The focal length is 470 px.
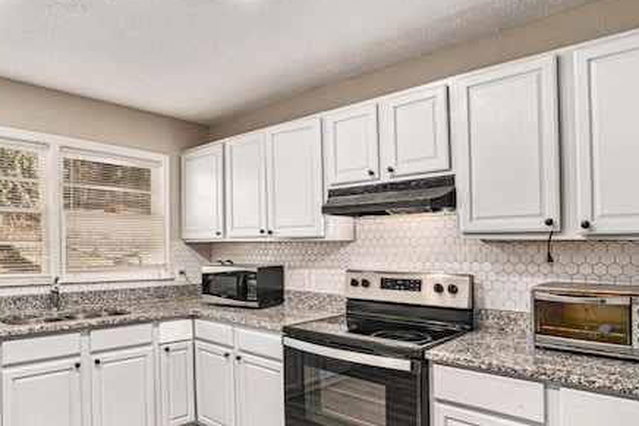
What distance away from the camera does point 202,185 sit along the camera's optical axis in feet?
12.6

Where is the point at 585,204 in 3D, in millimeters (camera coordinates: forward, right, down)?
(2091, 1096, -31)

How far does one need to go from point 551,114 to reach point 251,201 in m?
2.02

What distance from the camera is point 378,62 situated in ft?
10.1

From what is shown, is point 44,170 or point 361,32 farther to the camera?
point 44,170

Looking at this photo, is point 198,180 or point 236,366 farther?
point 198,180

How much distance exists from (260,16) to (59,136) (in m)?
1.89

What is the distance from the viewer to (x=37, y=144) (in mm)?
3156

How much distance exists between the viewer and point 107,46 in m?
2.58

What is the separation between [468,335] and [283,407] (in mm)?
1099

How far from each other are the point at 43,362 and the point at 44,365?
0.02 metres

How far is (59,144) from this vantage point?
3.27m

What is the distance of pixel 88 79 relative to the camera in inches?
121

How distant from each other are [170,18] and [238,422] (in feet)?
7.96

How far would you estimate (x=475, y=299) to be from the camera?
8.72ft

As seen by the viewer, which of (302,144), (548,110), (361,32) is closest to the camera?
(548,110)

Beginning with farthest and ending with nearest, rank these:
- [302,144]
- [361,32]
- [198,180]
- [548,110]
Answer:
[198,180] > [302,144] > [361,32] > [548,110]

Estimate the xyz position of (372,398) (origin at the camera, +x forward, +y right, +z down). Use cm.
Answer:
(222, 25, 89)

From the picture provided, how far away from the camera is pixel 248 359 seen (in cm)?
289

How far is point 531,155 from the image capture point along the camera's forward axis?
7.29 ft

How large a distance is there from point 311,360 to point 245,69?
1866 millimetres

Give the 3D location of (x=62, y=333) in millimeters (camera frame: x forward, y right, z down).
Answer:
(2629, -1550, 723)

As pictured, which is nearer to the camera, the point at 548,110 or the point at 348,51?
the point at 548,110
